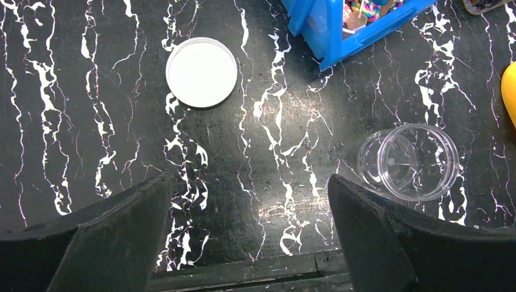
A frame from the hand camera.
Tell me the sideways distance I'd have to cover to line up with the white round lid.
A: left by 61 millimeters B: right by 61 millimeters
A
Forward gap along the gripper's pointing direction between gripper tips and the yellow scoop?
A: 61 millimeters B: 87 millimeters C: 122 millimeters D: 172 millimeters
D
Ignoring left-right and up-down, how far ahead of the fingers along the gripper's pointing direction is the white round lid?
A: 203 millimeters B: 136 millimeters
A
